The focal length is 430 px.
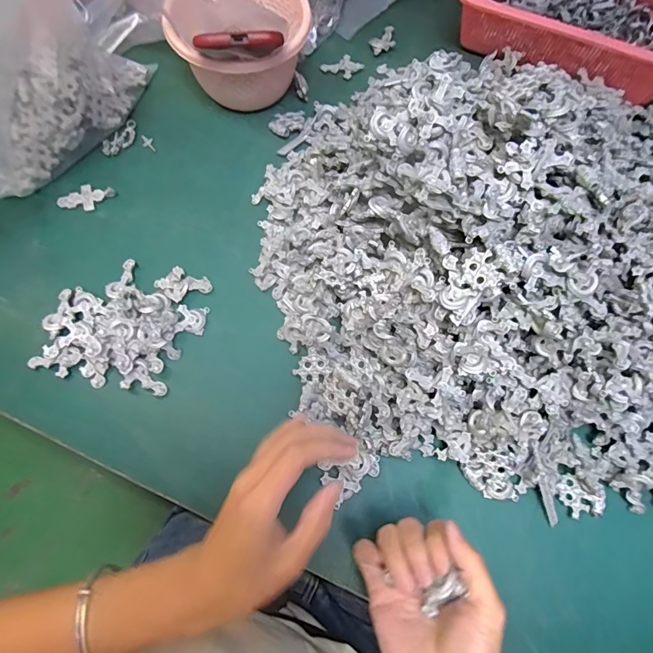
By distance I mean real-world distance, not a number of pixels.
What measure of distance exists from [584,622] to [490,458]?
0.484ft

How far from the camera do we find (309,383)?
0.389m

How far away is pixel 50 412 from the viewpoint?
1.288 feet

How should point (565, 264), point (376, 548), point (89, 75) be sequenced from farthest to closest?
point (89, 75) > point (565, 264) > point (376, 548)

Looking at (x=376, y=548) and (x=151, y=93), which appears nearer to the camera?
(x=376, y=548)

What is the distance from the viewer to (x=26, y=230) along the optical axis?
44.6 centimetres

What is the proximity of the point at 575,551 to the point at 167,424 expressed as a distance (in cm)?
37.3

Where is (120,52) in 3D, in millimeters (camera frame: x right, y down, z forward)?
(-254, -337, 530)

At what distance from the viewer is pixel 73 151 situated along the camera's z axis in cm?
46.7

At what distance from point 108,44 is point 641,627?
0.801 meters

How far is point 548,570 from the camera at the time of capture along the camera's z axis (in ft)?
1.189

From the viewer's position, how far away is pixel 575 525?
0.369 meters

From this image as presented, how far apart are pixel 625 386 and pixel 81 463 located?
3.529ft

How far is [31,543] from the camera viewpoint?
3.247 ft

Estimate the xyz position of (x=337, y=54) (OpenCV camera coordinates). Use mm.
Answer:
(14, -345, 546)

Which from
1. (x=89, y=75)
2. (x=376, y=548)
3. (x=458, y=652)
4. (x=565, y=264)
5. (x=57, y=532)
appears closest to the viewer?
(x=458, y=652)

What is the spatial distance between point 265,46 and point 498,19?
12.83 inches

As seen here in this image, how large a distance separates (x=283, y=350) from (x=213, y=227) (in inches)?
6.27

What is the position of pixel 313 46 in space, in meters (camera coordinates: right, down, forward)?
(-0.017, -0.354, 0.545)

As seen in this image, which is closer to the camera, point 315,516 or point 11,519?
point 315,516

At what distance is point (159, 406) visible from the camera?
0.398m

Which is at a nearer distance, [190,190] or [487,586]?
[487,586]

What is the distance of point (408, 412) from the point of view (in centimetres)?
35.8
